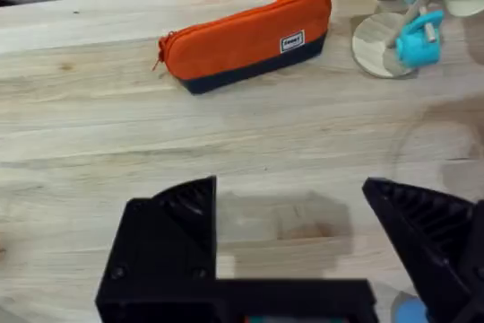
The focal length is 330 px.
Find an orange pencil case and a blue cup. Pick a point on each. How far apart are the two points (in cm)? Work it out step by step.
Orange pencil case: at (224, 50), depth: about 43.5 cm
Blue cup: at (418, 52), depth: about 39.6 cm
Difference across the image: about 23.4 cm
Depth difference = 43.5 - 39.6 = 3.9 cm
Straight-line distance = sqrt(difference across the image^2 + depth difference^2) = sqrt(23.4^2 + 3.9^2) = 23.7 cm
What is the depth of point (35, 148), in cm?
50.6
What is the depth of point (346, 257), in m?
0.422
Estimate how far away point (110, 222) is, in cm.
46.5
